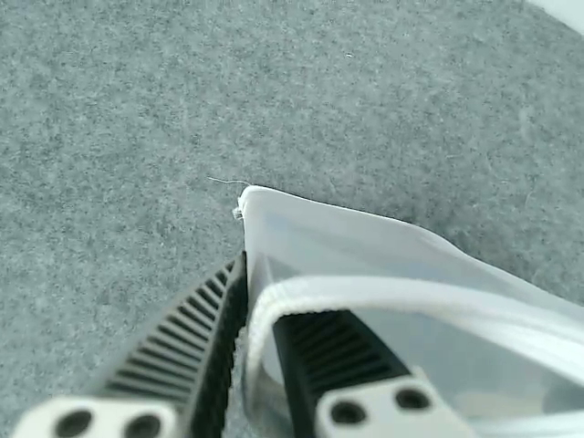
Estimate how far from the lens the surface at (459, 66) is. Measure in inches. 14.0
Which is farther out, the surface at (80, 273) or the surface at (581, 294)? surface at (581, 294)
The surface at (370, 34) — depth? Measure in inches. 13.9
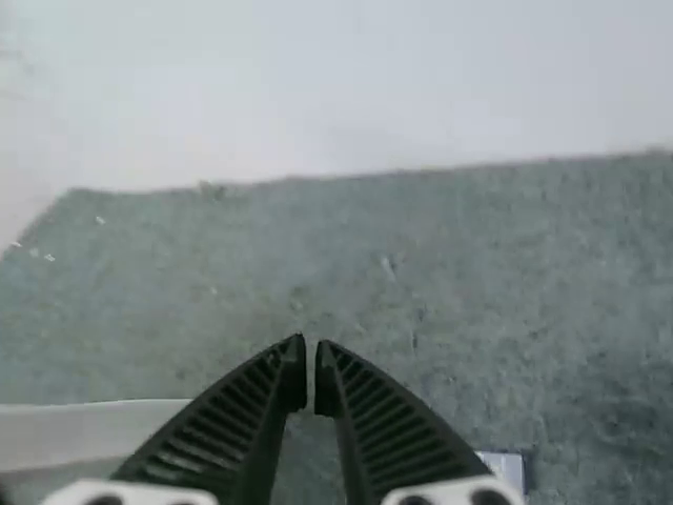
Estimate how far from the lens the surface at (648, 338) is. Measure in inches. 11.2
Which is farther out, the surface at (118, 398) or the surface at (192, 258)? surface at (192, 258)
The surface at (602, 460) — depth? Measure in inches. 10.1
